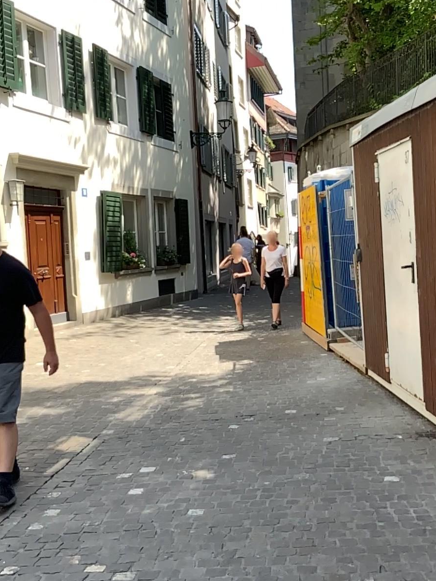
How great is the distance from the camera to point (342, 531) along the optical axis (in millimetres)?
3934

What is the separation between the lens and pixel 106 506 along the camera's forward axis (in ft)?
15.1

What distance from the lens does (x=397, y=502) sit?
14.0ft

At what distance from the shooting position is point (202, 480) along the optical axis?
16.3 ft
